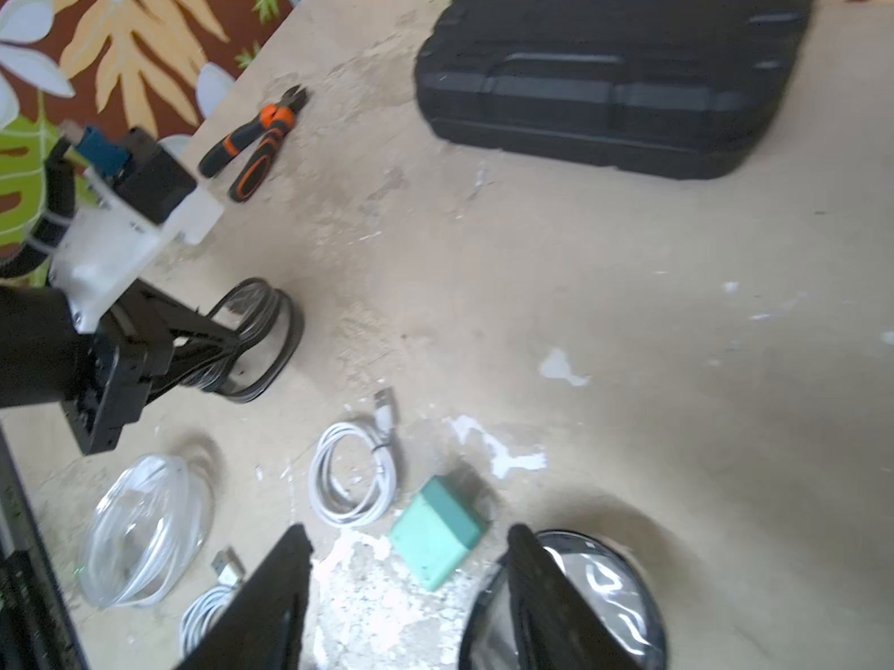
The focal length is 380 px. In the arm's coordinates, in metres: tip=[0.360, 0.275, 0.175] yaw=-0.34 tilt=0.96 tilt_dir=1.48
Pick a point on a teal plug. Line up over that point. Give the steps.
Teal plug: pixel (437, 535)
Spot straight below the gripper: (496, 538)
Offset right in the image ~ -0.029 m
Offset up in the image ~ 0.001 m
Image right, in the arm's axes = (cos(yaw), sin(yaw)) = (cos(-0.34), sin(-0.34)) = (0.943, -0.333)
Image up, in the arm's axes = (-sin(yaw), cos(yaw)) = (0.333, 0.943)
Move = offset right * image right + offset up * image up = -0.029 * (0.943, -0.333) + 0.001 * (0.333, 0.943) = (-0.027, 0.011) m
Target = tip + move = (0.360, 0.275) + (-0.027, 0.011) = (0.333, 0.286) m
Distance to move = sqrt((-0.027)**2 + 0.011**2) = 0.029 m
Already lined up (within 0.02 m)? 0.029 >= 0.02, so no
